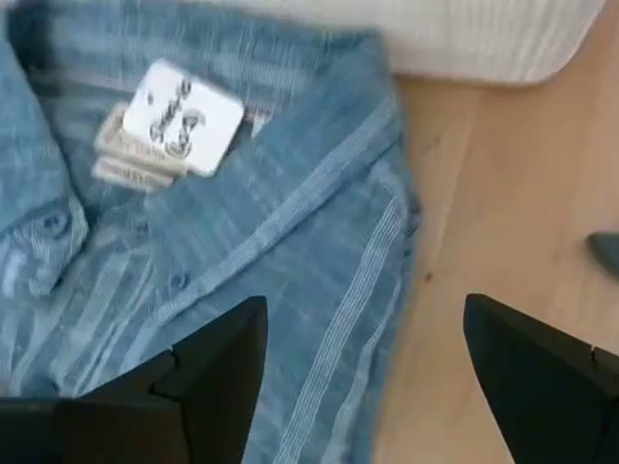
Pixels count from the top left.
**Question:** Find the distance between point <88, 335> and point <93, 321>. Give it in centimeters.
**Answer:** 0.6 cm

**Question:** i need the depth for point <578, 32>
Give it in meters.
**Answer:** 0.143 m

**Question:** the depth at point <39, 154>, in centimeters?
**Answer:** 19.0 cm

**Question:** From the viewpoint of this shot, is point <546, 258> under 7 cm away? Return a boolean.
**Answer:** false

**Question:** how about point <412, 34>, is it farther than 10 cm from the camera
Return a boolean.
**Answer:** true

